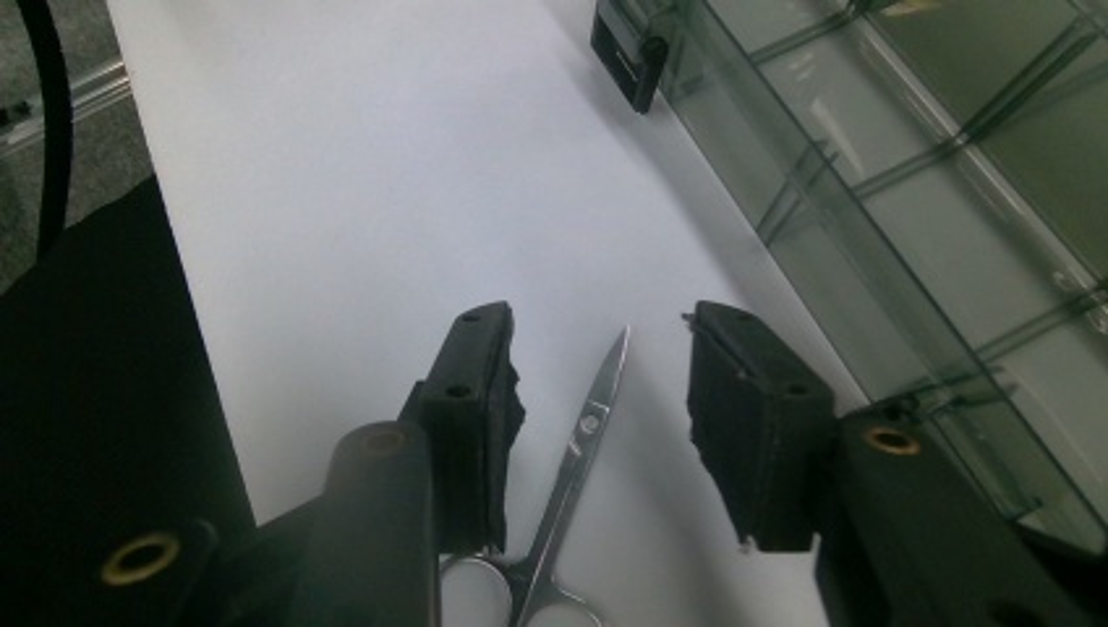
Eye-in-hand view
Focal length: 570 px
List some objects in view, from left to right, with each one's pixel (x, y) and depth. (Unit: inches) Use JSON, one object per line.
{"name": "silver metal scissors", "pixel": [531, 583], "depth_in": 4.9}
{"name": "black plastic clip", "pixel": [636, 58], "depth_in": 5.4}
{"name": "clear glass container", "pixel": [928, 178], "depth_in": 5.7}

